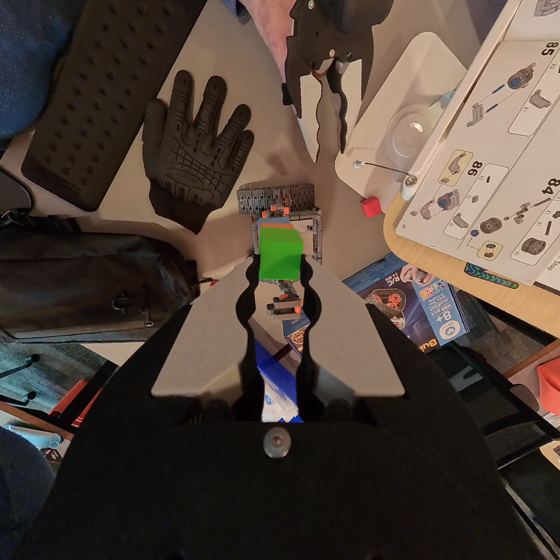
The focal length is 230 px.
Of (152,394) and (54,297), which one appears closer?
(152,394)

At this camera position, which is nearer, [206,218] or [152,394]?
[152,394]

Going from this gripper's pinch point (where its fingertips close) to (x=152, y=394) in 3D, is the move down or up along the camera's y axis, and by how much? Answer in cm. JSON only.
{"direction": "down", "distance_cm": 4.5}

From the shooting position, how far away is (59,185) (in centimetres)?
36.2

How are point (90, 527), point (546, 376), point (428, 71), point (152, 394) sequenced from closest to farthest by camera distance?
1. point (90, 527)
2. point (152, 394)
3. point (428, 71)
4. point (546, 376)

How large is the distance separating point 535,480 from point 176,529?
107.10 inches

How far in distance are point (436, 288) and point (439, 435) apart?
46.8 cm

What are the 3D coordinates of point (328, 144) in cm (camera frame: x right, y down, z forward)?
(8.0, -22.4, 38.7)

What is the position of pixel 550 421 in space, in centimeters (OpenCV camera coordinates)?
(151.7, 79.4, 131.8)

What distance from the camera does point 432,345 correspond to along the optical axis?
1.637 ft

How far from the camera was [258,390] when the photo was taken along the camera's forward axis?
0.387 meters

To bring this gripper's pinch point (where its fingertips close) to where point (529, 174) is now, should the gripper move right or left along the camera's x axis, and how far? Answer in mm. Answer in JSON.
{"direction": "right", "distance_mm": 218}

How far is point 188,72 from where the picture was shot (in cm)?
32.7

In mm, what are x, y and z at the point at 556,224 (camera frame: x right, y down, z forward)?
(234, -47, 198)

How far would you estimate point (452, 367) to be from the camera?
1.252 m

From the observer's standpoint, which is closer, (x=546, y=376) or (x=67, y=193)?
(x=67, y=193)

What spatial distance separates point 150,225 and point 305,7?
357 millimetres

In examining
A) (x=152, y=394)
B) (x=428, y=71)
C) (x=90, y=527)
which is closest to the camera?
(x=90, y=527)

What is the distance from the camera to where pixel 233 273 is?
0.112 m

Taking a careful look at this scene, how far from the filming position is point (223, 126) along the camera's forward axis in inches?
14.43

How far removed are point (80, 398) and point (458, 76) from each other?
200.4cm

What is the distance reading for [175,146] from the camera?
344mm

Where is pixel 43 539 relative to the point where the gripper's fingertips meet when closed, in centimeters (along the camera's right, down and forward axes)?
(-4.1, 5.9, -11.2)

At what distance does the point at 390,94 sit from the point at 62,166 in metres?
0.510

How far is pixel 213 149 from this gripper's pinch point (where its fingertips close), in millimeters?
290

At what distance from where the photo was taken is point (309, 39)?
0.777ft

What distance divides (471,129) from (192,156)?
1.122 ft
